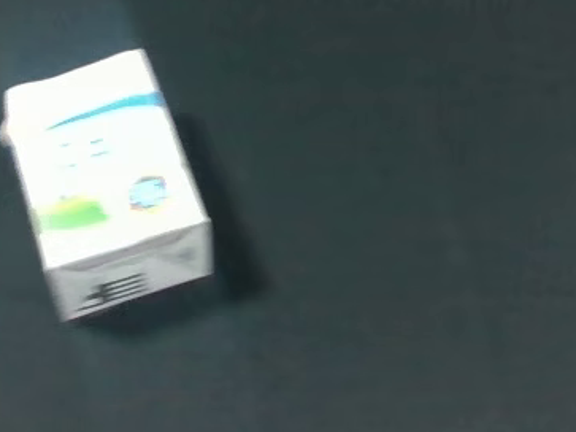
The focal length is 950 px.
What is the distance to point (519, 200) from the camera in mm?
443

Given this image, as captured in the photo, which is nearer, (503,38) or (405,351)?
(405,351)

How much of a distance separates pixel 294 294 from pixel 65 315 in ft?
0.322

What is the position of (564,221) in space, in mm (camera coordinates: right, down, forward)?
(120, 2, 435)

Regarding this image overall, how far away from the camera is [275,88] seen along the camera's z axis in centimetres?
49.2

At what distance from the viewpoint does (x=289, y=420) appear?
379mm

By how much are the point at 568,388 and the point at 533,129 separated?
0.136 metres

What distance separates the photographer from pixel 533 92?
1.588ft

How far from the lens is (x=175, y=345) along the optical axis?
400 mm

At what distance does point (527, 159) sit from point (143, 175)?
18.1 centimetres

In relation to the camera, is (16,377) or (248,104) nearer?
(16,377)

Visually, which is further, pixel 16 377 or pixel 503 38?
pixel 503 38

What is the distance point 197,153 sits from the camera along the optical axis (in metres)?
0.466

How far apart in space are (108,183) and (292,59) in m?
0.151

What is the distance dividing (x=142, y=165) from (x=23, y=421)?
0.378 feet

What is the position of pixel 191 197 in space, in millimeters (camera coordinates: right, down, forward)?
(-40, -7, 390)

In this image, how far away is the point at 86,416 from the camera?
38.1 centimetres

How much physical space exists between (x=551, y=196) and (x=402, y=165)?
0.219ft

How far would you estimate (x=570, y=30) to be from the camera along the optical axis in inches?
20.09

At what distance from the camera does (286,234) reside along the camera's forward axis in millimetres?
435

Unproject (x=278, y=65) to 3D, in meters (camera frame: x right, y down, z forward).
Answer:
(-0.005, -0.079, 0.502)
